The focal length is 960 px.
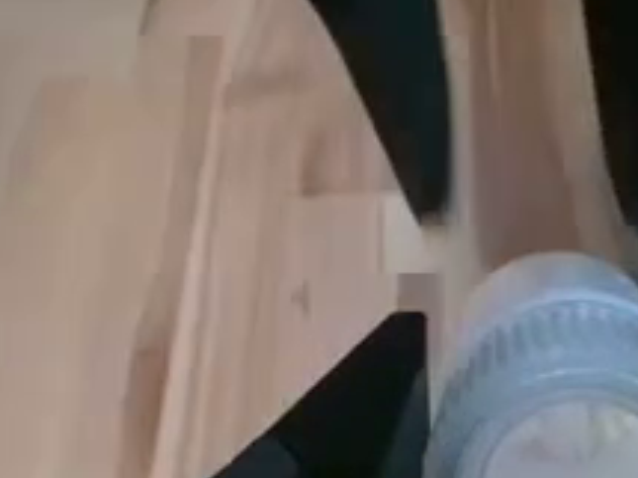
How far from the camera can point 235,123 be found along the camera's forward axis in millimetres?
443

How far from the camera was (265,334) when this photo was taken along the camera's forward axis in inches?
15.19

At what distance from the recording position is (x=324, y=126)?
1.422ft

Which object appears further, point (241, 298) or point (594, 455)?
point (241, 298)

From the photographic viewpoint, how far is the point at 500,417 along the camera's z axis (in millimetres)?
85

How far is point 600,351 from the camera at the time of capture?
0.281 ft

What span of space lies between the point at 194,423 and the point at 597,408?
302 millimetres

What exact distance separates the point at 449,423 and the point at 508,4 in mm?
394

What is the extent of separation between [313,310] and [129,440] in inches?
3.22

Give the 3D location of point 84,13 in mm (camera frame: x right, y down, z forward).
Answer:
(-113, -112, 496)

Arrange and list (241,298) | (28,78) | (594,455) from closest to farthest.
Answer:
1. (594,455)
2. (241,298)
3. (28,78)

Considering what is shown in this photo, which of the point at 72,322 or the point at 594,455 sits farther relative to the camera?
the point at 72,322

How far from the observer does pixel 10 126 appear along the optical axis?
46.5 cm

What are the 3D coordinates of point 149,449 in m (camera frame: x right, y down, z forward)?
(-0.059, 0.076, 0.371)

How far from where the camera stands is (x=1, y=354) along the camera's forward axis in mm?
403

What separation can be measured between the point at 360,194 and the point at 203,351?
0.297ft

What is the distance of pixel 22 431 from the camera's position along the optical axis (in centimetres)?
38.4

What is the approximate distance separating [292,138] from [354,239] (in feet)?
0.200

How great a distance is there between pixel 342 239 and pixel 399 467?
0.323 meters

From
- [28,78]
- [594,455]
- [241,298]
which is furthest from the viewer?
[28,78]

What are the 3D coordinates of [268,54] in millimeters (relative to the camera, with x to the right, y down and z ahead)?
(-22, -87, 462)

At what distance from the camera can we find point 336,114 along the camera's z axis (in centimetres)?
43.5

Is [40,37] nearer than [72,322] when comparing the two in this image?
No
